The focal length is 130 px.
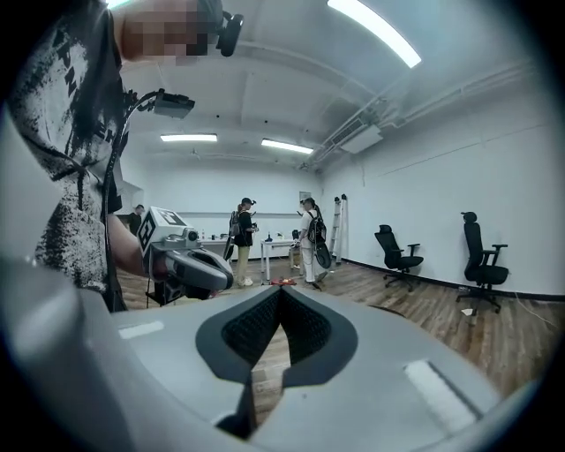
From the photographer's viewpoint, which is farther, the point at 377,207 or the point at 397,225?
the point at 377,207

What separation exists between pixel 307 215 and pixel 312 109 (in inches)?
87.63

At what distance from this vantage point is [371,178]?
108.72 inches

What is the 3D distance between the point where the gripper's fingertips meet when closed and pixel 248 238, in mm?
2241

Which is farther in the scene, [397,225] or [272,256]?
[272,256]

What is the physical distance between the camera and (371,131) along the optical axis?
80.38 inches

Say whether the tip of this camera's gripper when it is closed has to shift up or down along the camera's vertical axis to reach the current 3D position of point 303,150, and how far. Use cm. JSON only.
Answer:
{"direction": "up", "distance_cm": 168.3}

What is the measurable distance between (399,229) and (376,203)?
782 mm

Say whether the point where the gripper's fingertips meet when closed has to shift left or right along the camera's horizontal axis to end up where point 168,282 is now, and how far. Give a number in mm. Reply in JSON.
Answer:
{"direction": "left", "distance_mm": 182}

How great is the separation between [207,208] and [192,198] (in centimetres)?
54.9

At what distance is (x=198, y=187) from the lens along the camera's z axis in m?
3.317

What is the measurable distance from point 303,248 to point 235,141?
308.8 centimetres

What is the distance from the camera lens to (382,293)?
5.285 feet

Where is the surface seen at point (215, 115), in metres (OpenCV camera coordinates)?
(-1.439, -2.265, 2.229)

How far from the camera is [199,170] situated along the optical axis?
130.21 inches

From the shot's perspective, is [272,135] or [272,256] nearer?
[272,135]

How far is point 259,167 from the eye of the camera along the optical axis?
388.7 cm

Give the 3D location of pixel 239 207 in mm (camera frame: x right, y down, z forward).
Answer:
(-771, -238, 2290)

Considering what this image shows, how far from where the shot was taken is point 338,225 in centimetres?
362.5

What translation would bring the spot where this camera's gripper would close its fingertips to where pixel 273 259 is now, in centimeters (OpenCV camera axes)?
(-31.1, 116.0, 399.0)

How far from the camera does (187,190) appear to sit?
126.70 inches

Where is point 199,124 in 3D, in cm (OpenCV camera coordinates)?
(-186.0, -215.3, 231.4)

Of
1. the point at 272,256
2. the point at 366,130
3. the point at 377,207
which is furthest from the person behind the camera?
the point at 272,256

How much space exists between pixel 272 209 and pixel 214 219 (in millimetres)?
1685

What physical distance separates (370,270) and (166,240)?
346.9 cm

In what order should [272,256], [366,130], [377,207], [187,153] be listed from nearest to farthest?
[366,130] < [377,207] < [187,153] < [272,256]

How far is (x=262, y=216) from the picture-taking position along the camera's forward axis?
3.967 m
